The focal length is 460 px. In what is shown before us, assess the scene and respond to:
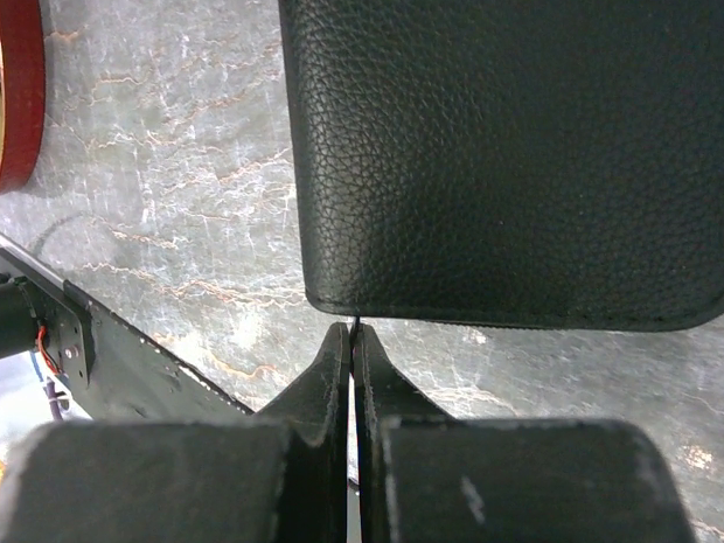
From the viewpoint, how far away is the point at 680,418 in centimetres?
12.3

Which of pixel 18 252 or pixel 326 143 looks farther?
pixel 18 252

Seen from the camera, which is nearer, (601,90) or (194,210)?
(601,90)

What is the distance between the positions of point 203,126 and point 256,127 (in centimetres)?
3.8

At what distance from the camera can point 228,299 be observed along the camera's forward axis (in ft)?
0.78

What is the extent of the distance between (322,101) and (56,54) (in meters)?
0.29

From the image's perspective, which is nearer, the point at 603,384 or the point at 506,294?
the point at 506,294

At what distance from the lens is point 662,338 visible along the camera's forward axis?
121 millimetres

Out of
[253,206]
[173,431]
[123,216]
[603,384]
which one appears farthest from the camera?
[123,216]

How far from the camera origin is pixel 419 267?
107 mm

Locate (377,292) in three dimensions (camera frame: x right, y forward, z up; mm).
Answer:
(4, 111, -5)

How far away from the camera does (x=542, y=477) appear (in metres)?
0.03

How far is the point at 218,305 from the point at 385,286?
158 millimetres

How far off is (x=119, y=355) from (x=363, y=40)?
1.035 feet

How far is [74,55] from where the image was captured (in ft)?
0.93

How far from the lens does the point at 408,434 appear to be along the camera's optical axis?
3.4 centimetres

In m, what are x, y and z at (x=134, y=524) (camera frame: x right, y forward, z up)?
(-0.015, 0.030, -0.017)

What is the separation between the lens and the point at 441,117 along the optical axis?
0.10 metres

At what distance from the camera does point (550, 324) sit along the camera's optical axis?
0.10 meters

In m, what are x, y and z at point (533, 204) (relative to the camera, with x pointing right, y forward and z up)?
(0.037, 0.097, 0.014)

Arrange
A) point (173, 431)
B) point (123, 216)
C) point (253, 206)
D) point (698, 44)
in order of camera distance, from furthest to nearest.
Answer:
1. point (123, 216)
2. point (253, 206)
3. point (698, 44)
4. point (173, 431)

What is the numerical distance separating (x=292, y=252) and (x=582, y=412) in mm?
127
